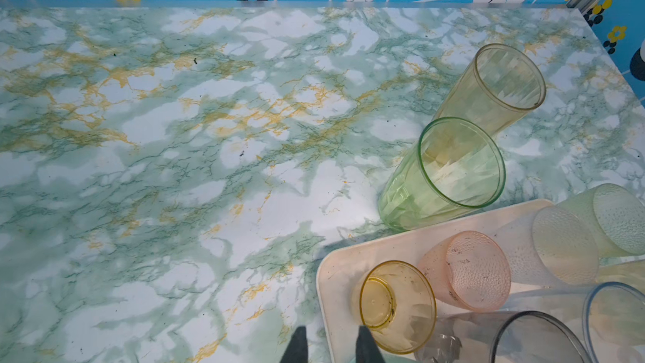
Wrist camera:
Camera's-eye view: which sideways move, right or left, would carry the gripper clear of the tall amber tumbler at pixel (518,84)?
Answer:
Left.
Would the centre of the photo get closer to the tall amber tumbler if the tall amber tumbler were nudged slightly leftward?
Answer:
Yes.
